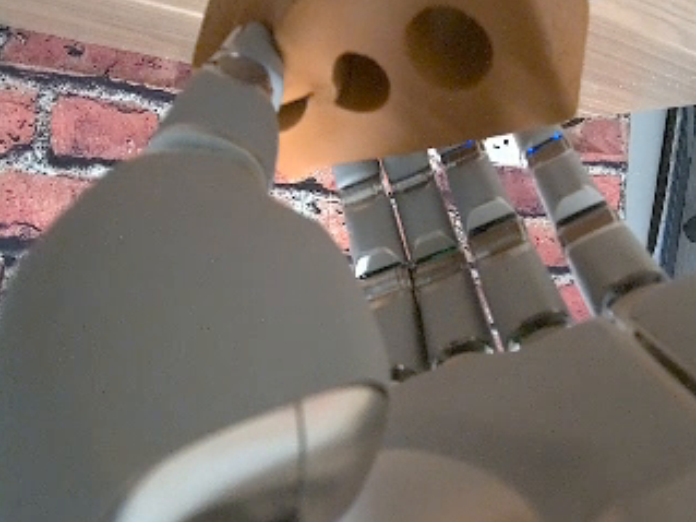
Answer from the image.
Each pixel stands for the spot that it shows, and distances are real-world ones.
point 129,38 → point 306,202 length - 21 cm
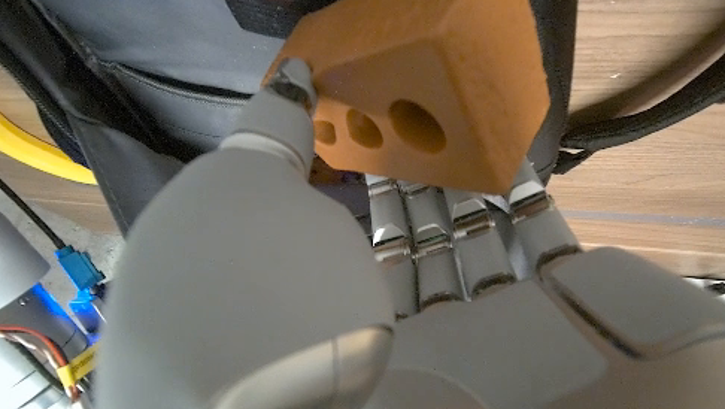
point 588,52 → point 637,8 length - 4 cm
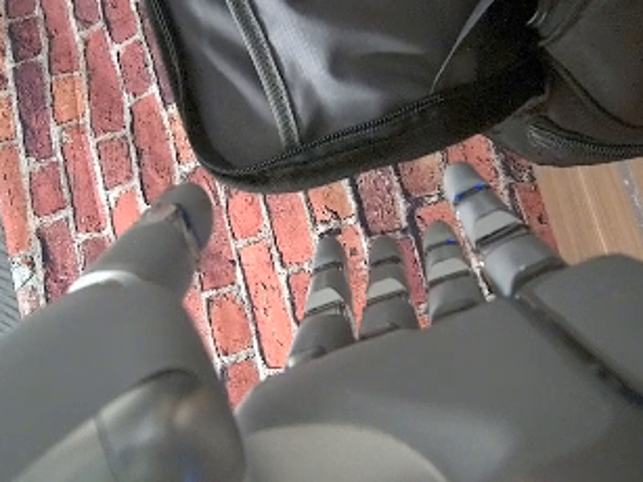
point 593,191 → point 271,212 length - 42 cm
